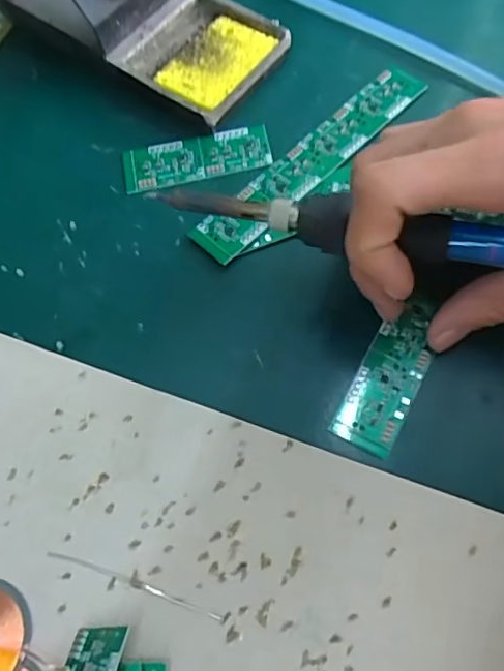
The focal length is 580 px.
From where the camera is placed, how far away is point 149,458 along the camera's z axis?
0.237 m

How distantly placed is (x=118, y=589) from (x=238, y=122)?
0.706ft

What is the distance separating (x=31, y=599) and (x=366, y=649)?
0.397ft

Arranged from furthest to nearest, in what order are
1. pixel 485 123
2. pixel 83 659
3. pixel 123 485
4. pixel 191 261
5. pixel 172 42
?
1. pixel 172 42
2. pixel 191 261
3. pixel 123 485
4. pixel 83 659
5. pixel 485 123

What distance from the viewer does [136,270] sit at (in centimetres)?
26.9

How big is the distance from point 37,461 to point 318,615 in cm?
12.2

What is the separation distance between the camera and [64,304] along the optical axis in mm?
266

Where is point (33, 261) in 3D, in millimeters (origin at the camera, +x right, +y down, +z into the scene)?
(-101, -35, 276)

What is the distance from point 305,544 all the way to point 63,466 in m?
0.099

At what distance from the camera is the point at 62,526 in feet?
0.761

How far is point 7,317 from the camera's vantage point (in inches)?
10.43

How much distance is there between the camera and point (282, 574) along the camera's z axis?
219mm

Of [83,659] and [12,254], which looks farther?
[12,254]

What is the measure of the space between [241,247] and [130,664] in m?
0.165

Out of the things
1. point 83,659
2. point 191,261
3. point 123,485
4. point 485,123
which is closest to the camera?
point 485,123

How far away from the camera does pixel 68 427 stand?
0.804 feet

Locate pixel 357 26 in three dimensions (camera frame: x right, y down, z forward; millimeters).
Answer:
(58, -171, 308)

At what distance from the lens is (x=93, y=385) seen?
9.83 inches

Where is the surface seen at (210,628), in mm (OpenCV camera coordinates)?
(-14, 103, 216)

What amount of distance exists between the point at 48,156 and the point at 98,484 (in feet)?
0.543

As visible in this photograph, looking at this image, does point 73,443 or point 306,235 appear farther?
point 73,443

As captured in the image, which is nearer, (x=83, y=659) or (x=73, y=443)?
(x=83, y=659)

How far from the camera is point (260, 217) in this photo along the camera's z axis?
22.3 centimetres
